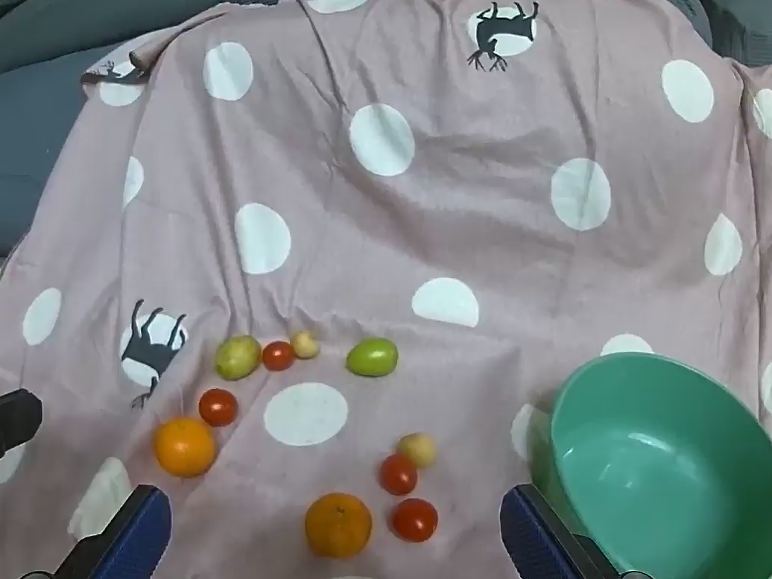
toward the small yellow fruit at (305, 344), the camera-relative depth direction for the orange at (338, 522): farther
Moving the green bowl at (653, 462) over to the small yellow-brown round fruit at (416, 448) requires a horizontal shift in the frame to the left.
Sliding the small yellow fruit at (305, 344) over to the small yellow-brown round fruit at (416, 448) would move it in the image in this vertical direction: down.
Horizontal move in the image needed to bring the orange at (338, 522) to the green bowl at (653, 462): right.
